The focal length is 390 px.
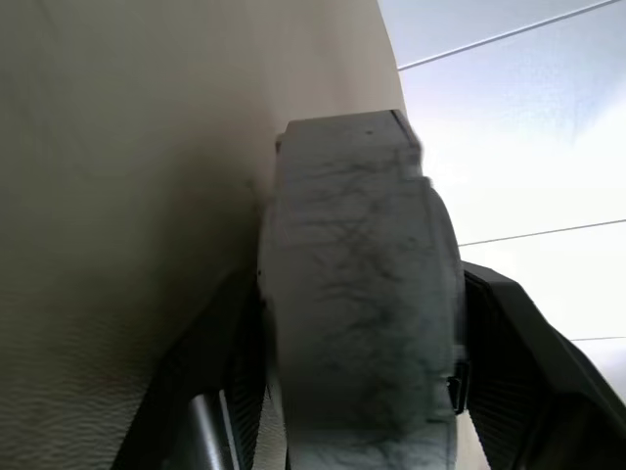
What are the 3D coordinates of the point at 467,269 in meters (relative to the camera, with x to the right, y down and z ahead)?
(0.033, 0.007, 0.084)

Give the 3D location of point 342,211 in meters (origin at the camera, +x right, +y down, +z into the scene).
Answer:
(0.005, -0.005, 0.075)

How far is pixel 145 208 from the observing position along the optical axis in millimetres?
80

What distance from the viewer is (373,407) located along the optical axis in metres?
0.062

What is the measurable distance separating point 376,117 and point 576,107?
676 millimetres

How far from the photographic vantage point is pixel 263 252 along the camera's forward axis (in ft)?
0.239

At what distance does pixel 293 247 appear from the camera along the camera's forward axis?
0.072 meters

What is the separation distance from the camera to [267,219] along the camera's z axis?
7.7cm

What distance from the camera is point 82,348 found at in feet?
0.213

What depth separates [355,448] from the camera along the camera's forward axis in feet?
0.208

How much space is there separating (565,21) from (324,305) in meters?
0.674

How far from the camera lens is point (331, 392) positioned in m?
0.063

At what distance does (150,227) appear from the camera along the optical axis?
3.14 inches

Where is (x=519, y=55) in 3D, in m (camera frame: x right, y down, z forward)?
(0.311, -0.281, 0.575)

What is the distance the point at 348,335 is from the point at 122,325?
0.138ft

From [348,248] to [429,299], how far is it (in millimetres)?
17

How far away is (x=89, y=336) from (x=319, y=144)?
0.206ft

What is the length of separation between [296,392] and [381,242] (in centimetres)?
3.0
